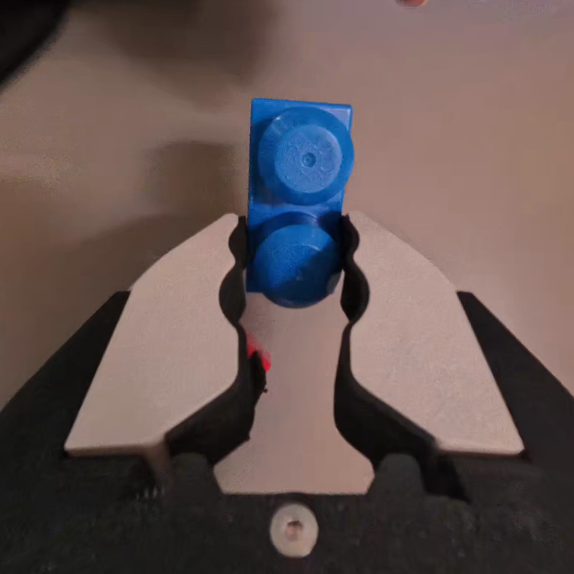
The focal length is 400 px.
Question: Give the depth of the blue block near (299,176) relative to the camera. Answer in centimetres.
Answer: 11.0 centimeters

Question: Give the depth of the spot at pixel (562,453) relative to the camera. Answer in centimetres.
Answer: 6.4 centimeters

Question: Give the depth of the spot at pixel (19,31) relative to the camera. Answer in centimetres.
Answer: 21.6 centimeters

Question: Give the depth of the spot at pixel (446,380) relative to the camera. Answer in centimetres.
Answer: 7.4 centimeters

Question: Give the depth of the spot at pixel (326,169) relative to the camera. Answer in centimetres.
Answer: 11.0 centimeters

